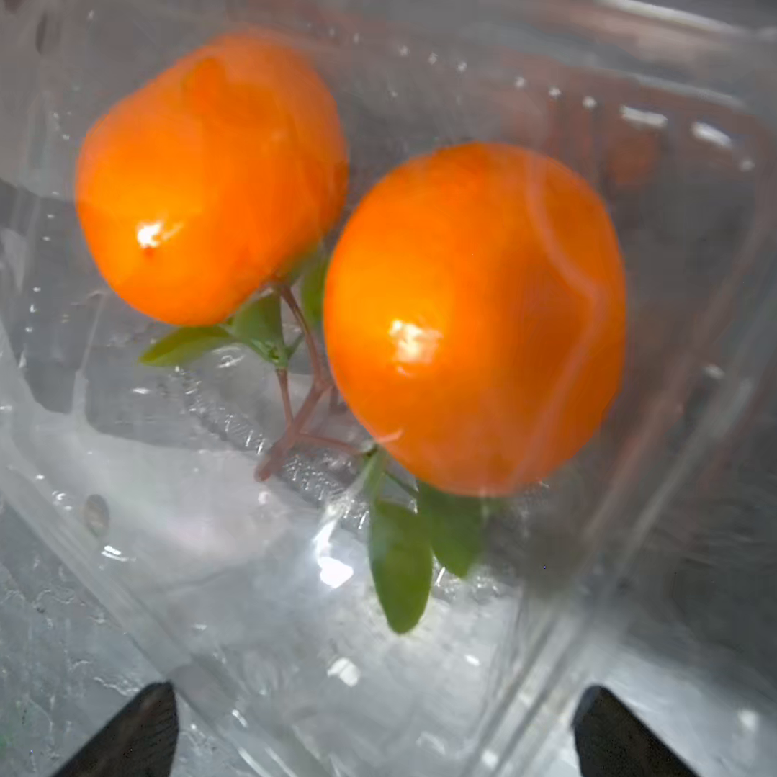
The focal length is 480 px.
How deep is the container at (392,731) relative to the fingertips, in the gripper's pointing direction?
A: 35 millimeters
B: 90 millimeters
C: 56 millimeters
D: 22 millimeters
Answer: A: 35 millimeters
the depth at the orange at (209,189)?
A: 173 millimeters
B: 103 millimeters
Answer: B: 103 millimeters
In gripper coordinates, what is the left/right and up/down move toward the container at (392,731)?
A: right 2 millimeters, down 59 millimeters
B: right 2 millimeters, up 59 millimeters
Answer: A: right 2 millimeters, down 59 millimeters
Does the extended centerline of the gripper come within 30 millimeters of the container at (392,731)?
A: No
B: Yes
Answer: A: No
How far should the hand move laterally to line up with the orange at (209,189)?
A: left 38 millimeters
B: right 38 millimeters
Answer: A: left 38 millimeters
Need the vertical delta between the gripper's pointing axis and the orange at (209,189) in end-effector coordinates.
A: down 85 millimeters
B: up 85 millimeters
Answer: B: up 85 millimeters
